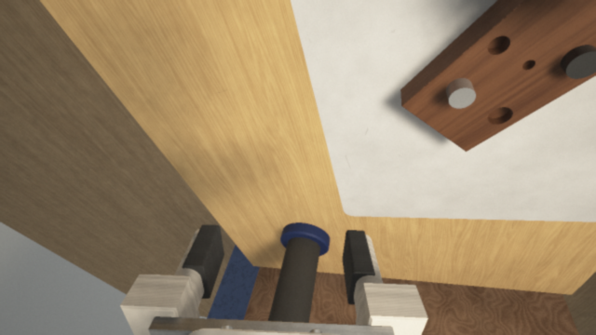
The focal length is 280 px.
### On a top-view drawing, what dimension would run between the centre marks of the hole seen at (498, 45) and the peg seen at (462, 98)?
0.039 m.

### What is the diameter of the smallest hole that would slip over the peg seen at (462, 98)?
0.019 m.

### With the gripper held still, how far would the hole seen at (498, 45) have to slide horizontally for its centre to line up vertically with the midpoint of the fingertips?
0.138 m.

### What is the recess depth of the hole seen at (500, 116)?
0.009 m.

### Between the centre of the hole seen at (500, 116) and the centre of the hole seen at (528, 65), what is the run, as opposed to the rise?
0.046 m.

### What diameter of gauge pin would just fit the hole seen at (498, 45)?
0.014 m.

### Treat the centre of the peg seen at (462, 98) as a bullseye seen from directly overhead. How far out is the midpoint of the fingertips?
0.115 m.

